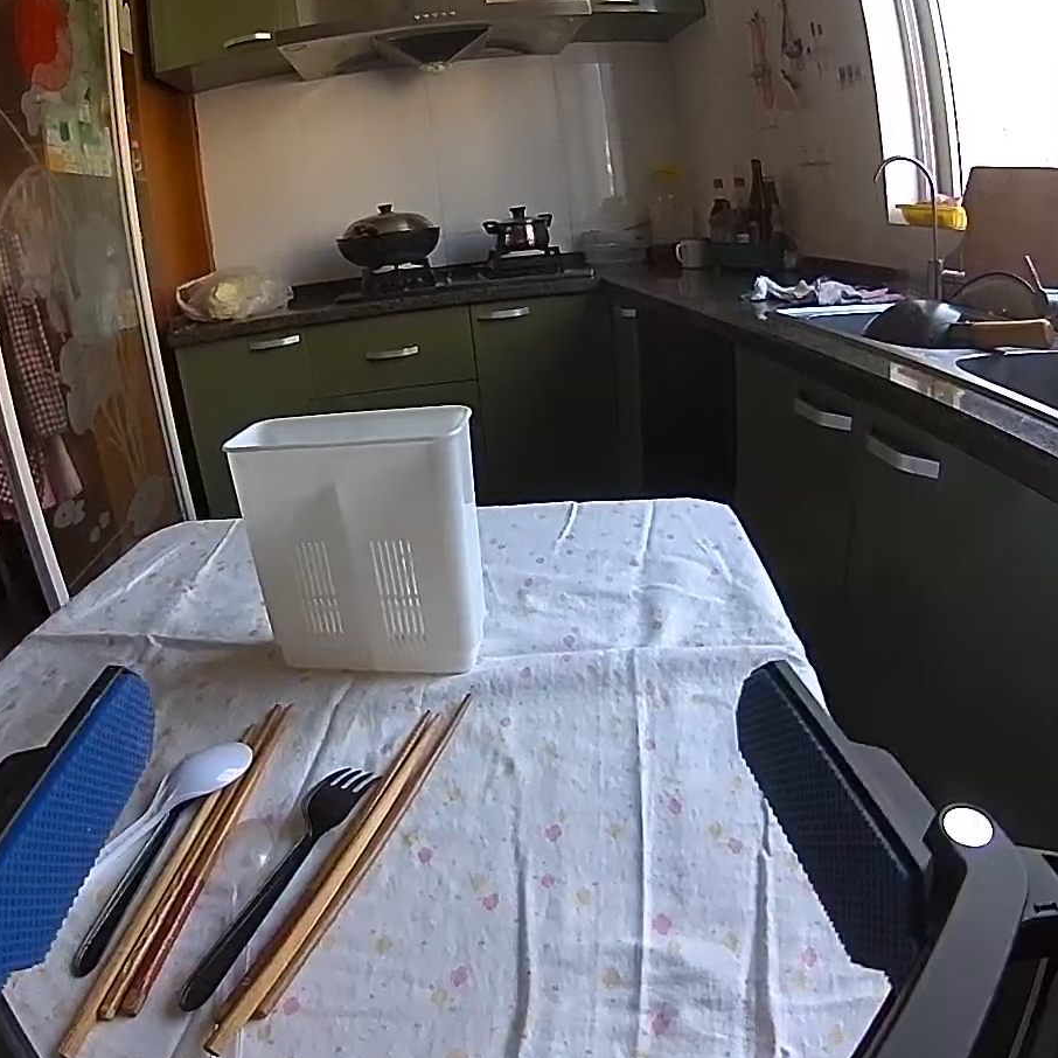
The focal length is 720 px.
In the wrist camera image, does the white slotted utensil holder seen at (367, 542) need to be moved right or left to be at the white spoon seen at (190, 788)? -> left
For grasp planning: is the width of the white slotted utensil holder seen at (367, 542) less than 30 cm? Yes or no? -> yes
